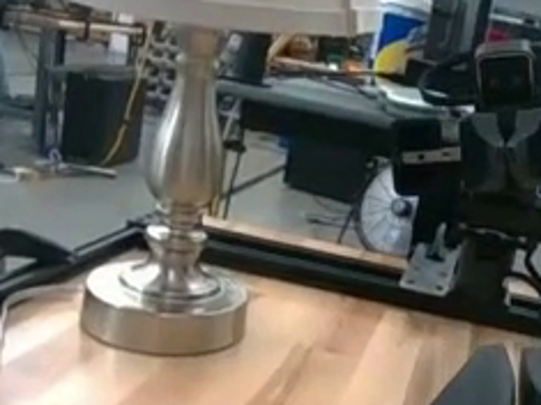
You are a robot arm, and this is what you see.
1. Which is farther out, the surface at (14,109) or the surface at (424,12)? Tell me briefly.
The surface at (14,109), I'd say.
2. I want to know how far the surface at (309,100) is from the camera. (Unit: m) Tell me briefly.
Around 1.38 m.
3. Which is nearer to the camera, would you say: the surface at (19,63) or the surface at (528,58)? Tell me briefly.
Pretty sure it's the surface at (528,58).
